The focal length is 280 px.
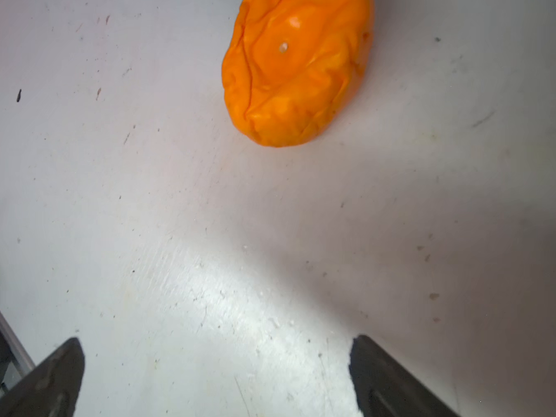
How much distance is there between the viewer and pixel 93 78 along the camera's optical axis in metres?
0.22

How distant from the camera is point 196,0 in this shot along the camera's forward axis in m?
0.19

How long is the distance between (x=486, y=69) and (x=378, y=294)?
4.27 inches

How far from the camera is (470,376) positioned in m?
0.14

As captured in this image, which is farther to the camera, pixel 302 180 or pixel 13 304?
pixel 13 304

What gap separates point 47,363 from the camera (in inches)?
2.77

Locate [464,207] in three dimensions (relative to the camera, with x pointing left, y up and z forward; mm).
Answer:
(-81, 1, 146)

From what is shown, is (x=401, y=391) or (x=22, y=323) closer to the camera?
(x=401, y=391)

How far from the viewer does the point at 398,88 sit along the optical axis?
15.5cm

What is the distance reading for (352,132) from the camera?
0.525 ft

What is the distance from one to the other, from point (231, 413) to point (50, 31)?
0.36 meters

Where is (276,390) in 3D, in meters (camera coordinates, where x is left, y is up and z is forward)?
(0.003, -0.094, 0.163)

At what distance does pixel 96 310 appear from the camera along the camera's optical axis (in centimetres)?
20.1

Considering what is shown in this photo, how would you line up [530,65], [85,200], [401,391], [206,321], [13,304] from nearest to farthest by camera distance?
[401,391] → [530,65] → [206,321] → [85,200] → [13,304]

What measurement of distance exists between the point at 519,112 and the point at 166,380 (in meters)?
0.23

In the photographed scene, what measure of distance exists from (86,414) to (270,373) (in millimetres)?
163

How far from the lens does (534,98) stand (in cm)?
14.2

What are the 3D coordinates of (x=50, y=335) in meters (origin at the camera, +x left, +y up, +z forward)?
(0.201, -0.106, 0.215)

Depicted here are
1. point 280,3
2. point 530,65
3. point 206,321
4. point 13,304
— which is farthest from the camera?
point 13,304

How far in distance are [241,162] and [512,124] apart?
12.7cm

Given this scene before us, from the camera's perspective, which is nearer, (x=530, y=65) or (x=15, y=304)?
(x=530, y=65)

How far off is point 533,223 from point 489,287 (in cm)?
3.0

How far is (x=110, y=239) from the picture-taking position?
0.660ft
